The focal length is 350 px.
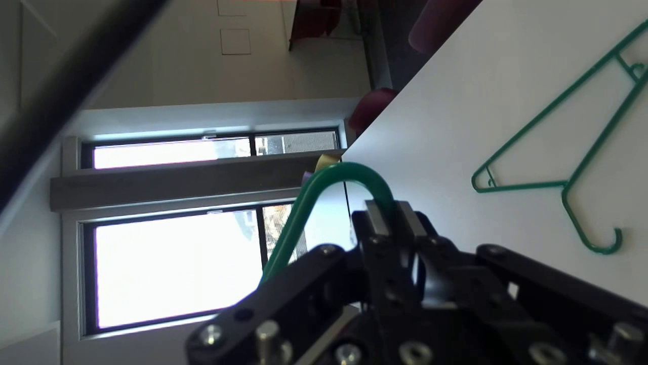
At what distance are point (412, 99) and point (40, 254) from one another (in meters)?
3.204

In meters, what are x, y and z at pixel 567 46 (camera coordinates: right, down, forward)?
(0.367, -0.200, 0.512)

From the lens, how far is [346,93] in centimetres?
321.0

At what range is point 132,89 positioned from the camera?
9.364 feet

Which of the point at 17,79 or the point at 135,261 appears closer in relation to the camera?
the point at 17,79

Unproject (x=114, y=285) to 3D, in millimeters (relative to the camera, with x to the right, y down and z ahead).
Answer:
(-1906, 967, 3237)

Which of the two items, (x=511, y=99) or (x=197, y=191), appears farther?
(x=197, y=191)

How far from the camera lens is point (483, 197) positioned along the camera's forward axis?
736 millimetres

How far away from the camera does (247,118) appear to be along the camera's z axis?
3374 mm

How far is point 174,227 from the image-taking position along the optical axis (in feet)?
11.208

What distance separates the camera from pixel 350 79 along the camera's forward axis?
3236 mm

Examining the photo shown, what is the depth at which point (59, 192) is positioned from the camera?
302.2 cm

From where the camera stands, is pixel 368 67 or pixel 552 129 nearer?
pixel 552 129

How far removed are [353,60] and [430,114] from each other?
255.1 centimetres

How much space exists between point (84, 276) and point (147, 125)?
1489mm

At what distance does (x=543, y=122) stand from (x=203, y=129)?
333.8 cm

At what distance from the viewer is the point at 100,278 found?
322.6 centimetres
